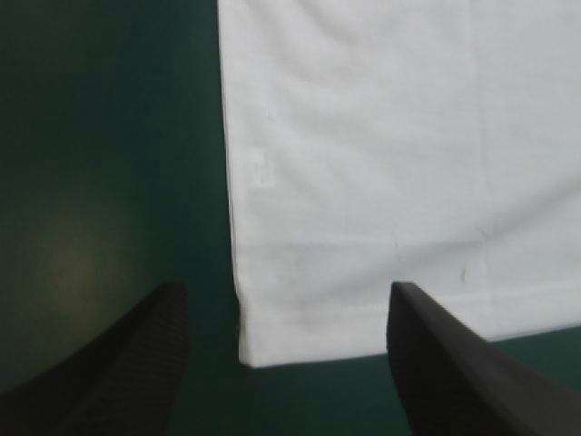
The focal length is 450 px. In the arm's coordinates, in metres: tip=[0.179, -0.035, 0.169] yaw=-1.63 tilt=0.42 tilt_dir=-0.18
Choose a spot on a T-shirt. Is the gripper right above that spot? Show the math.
T-shirt: pixel (390, 163)
Going straight down, the gripper lands at: (280, 271)
Error right in the picture ≈ 0.056 m
Error up in the picture ≈ 0.051 m
Picture right, in the arm's axes = (cos(yaw), sin(yaw)) = (cos(-1.63), sin(-1.63)) = (-0.059, -0.998)
Picture up, in the arm's axes = (-sin(yaw), cos(yaw)) = (0.998, -0.059)
Move = error right * picture right + error up * picture up = 0.056 * (-0.059, -0.998) + 0.051 * (0.998, -0.059) = (0.048, -0.059) m
New position = tip + move = (0.179, -0.035) + (0.048, -0.059) = (0.227, -0.094) m
Distance to move = sqrt(0.048^2 + (-0.059)^2) = 0.076 m
Lined up (within 0.02 m)? 0.076 >= 0.02, so no
